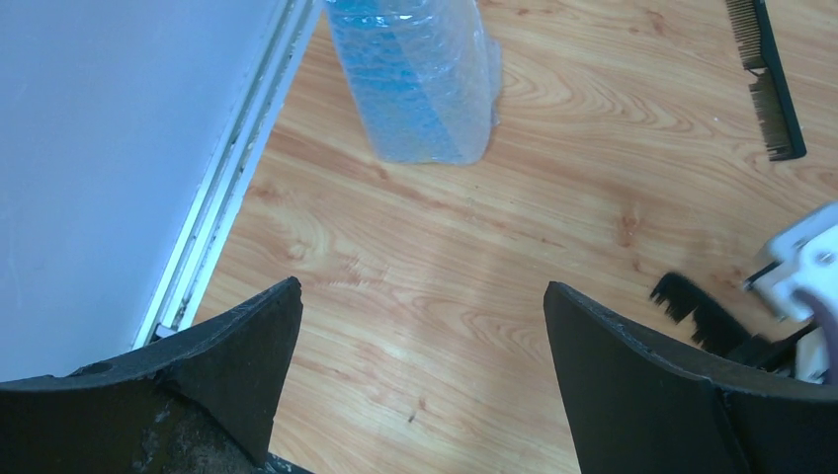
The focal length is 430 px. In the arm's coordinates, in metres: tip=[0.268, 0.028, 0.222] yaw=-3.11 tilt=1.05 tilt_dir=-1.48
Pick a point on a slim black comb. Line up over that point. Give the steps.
Slim black comb: at (790, 147)
Spot straight below the gripper: (451, 299)
Gap right in the picture ≈ 0.274 m
Gap up in the picture ≈ 0.122 m
Picture right, in the arm's axes = (cos(yaw), sin(yaw)) = (cos(-3.11), sin(-3.11)) = (-1.000, -0.032)
Picture up, in the arm's axes = (-sin(yaw), cos(yaw)) = (0.032, -1.000)
Move = gap right * picture right + gap up * picture up = 0.274 * (-1.000, -0.032) + 0.122 * (0.032, -1.000) = (-0.270, -0.131) m
Target = tip + move = (0.268, 0.028) + (-0.270, -0.131) = (-0.002, -0.103) m
Distance to move = sqrt((-0.270)^2 + (-0.131)^2) = 0.300 m
Already lined up (within 0.02 m)? 0.300 >= 0.02, so no
